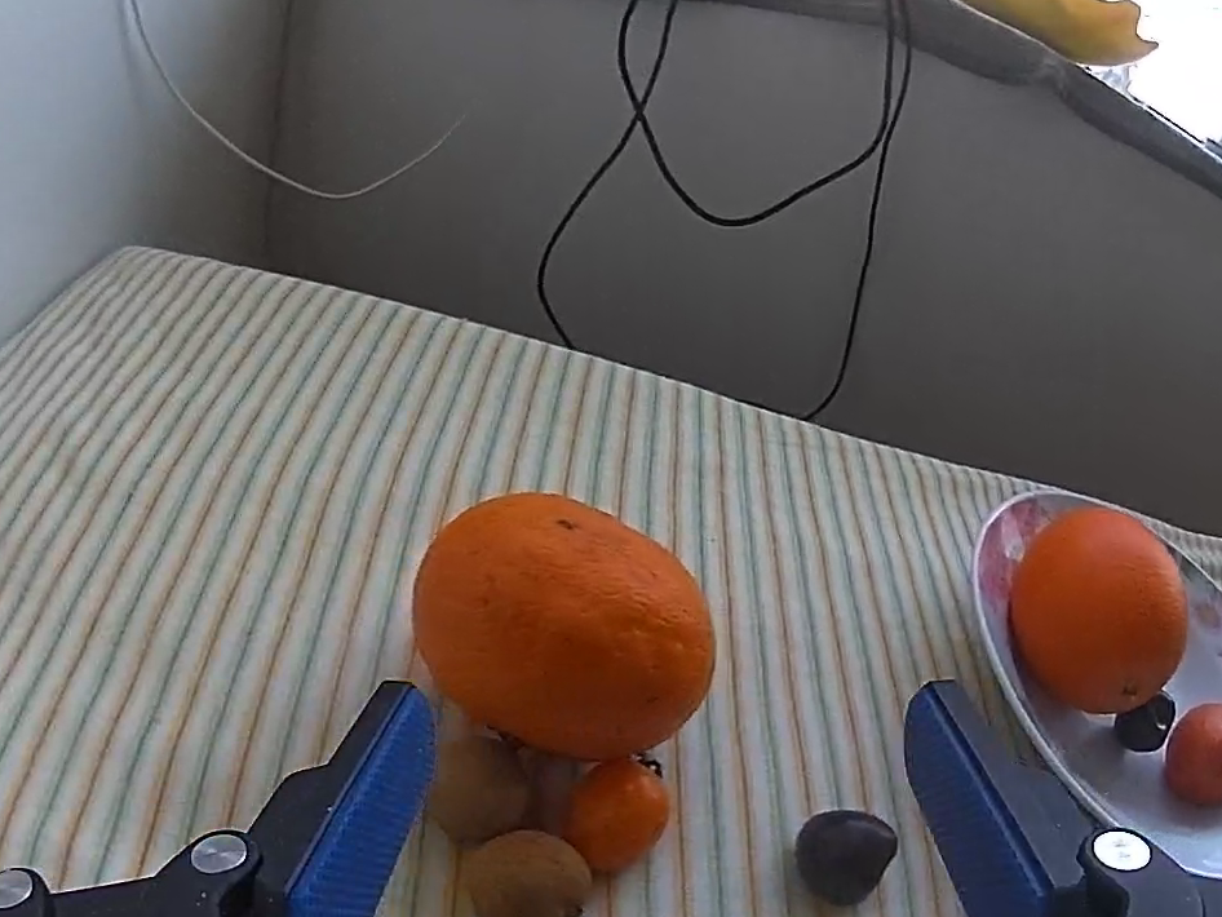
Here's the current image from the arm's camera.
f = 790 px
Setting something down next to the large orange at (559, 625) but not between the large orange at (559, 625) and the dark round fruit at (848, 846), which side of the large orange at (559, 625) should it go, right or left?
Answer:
Left.
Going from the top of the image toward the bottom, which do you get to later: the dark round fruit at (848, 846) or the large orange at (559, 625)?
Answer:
The dark round fruit.
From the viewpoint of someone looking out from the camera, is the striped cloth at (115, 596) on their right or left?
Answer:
Left.
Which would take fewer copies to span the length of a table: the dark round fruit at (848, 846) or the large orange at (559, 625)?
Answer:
The large orange.
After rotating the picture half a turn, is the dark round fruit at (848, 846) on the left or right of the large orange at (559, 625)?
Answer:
Left.
